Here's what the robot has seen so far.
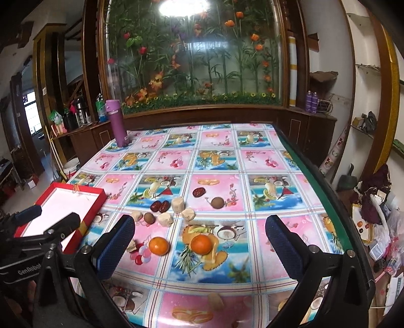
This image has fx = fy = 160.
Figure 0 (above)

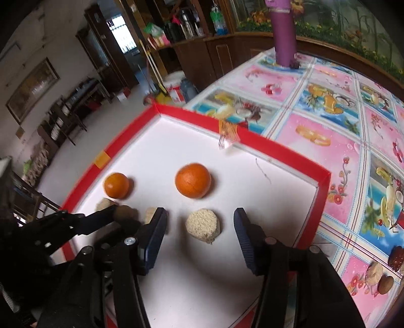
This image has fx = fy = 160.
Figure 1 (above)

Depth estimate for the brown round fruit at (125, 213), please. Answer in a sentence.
The camera is separated from the brown round fruit at (125, 213) by 0.140 m.
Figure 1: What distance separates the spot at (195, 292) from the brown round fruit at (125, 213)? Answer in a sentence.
In the real scene, the spot at (195, 292) and the brown round fruit at (125, 213) are separated by 0.100 m, point to point.
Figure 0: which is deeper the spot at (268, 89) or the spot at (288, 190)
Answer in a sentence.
Seen from the camera, of the spot at (268, 89) and the spot at (288, 190) the further one is the spot at (268, 89).
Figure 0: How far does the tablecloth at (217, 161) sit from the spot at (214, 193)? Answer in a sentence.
The real-world distance between the spot at (214, 193) and the tablecloth at (217, 161) is approximately 0.137 m.
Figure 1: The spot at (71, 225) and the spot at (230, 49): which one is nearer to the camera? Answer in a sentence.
Between the spot at (71, 225) and the spot at (230, 49), the one closer to the camera is the spot at (71, 225).
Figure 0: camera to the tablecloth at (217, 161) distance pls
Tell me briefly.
The tablecloth at (217, 161) is at a depth of 0.450 m.
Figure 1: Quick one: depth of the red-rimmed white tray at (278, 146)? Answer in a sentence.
Looking through the camera, the red-rimmed white tray at (278, 146) is about 0.132 m away.
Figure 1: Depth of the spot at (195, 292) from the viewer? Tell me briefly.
The spot at (195, 292) sits 0.100 m from the camera.
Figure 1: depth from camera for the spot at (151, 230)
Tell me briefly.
The spot at (151, 230) sits 0.087 m from the camera.
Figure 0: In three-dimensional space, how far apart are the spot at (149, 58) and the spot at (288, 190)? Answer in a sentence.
Going straight from the spot at (149, 58) to the spot at (288, 190) covers 1.462 m.
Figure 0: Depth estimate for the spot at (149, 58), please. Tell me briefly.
The scene depth at the spot at (149, 58) is 1.082 m.
